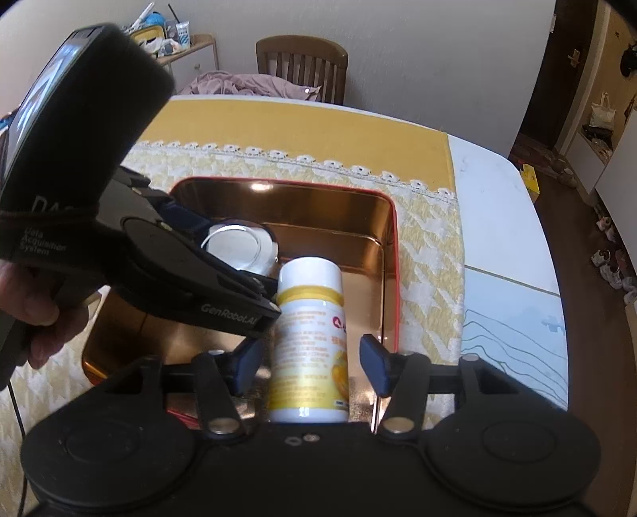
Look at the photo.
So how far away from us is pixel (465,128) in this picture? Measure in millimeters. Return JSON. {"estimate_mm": 972}
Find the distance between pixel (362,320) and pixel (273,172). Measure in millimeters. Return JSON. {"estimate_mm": 209}
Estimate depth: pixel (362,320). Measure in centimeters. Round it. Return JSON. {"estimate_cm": 22}
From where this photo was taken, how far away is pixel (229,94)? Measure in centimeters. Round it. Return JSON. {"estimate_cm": 86}
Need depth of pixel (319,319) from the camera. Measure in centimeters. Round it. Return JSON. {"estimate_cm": 16}
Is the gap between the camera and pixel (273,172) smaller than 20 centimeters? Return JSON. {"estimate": false}
